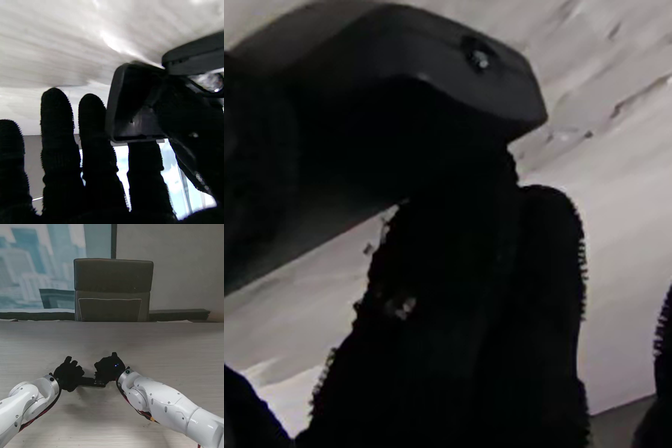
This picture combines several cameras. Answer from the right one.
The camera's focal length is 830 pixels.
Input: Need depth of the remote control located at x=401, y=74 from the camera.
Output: 10.0cm
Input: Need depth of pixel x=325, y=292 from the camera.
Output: 19.7cm
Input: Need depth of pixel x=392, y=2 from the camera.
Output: 10.4cm
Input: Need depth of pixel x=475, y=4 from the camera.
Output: 10.9cm
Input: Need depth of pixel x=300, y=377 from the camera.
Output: 26.3cm
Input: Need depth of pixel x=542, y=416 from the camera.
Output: 12.5cm
